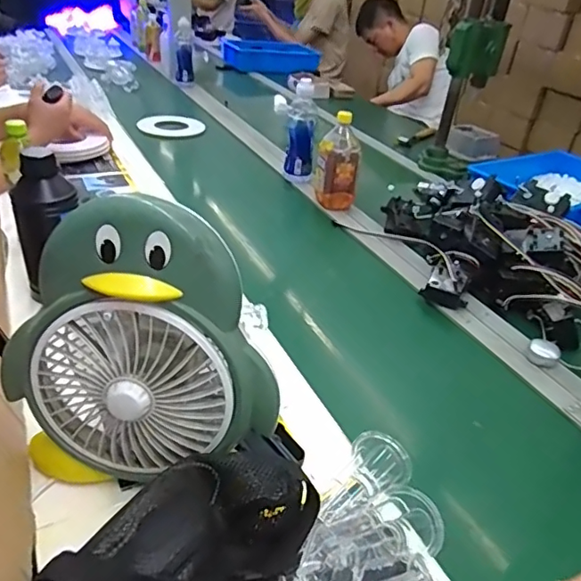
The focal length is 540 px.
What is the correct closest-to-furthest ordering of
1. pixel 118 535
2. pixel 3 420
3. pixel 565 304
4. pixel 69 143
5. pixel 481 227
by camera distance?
pixel 118 535
pixel 3 420
pixel 565 304
pixel 481 227
pixel 69 143

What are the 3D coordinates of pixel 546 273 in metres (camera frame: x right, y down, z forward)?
(0.426, -0.029, 0.885)

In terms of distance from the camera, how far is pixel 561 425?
78.7cm

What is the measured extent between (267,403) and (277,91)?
217.7cm

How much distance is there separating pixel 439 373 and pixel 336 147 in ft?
1.677

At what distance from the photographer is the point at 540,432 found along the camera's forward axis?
2.660ft

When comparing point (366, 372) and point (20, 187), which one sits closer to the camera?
point (20, 187)

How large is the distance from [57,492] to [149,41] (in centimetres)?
227.6

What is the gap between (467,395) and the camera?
0.899 metres

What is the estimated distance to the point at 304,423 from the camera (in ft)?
2.167

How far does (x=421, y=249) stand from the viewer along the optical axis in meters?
1.098

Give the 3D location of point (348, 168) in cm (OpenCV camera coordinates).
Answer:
(12.5, -25.9, 115.1)

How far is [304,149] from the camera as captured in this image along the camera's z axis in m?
1.320

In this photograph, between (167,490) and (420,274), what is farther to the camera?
(420,274)

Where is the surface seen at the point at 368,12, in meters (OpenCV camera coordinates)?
(0.362, -1.288, 2.522)

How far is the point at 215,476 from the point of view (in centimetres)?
51.4

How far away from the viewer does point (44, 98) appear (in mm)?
1139

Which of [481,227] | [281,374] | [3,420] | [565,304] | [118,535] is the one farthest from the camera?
[481,227]

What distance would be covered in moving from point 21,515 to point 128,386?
151 millimetres

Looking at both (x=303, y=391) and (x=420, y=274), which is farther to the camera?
(x=420, y=274)

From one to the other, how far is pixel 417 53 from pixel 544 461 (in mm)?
1987

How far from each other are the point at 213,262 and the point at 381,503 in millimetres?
278

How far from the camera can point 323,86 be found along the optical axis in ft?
6.952
